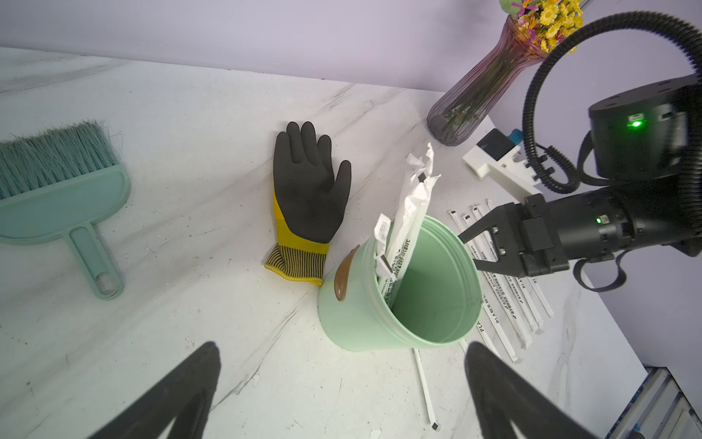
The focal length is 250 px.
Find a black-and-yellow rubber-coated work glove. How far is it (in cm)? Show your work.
Pixel: (310, 198)
Opposite edges: (303, 281), (315, 132)
Size in pixels = √((315 − 303)² + (281 − 132)²) = 149 px
Real size ≈ 22.1 cm
Depth = focal length × real size ÷ size in pixels = 250 × 22.1 ÷ 149 = 37.1 cm
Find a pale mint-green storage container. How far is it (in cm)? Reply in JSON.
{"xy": [449, 313], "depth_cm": 22.7}
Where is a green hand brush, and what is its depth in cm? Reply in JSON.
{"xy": [64, 180], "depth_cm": 26.0}
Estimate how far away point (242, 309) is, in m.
0.280
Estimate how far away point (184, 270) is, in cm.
27.4
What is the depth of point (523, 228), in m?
0.230
